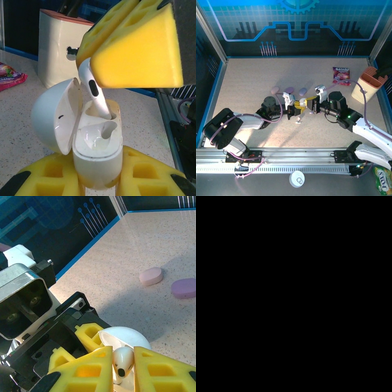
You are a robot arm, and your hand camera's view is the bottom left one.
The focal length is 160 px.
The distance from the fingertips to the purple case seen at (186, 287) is 11.2 in.
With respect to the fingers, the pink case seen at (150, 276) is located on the right.
